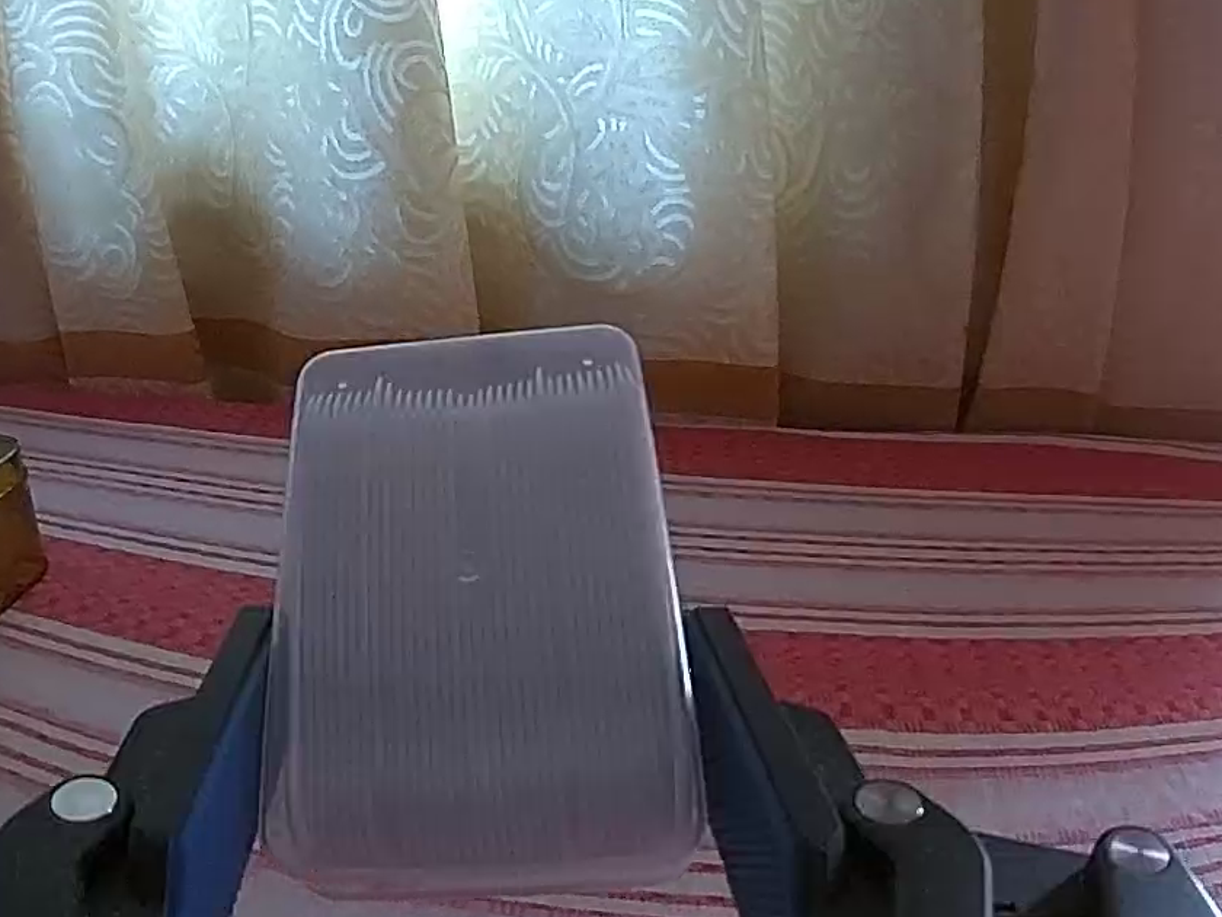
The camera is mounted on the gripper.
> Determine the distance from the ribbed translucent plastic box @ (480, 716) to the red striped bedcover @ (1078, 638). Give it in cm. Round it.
28
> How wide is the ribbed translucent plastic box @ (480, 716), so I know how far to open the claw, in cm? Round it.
5
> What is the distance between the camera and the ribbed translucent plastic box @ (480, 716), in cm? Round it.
10
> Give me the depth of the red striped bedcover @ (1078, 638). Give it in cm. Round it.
26
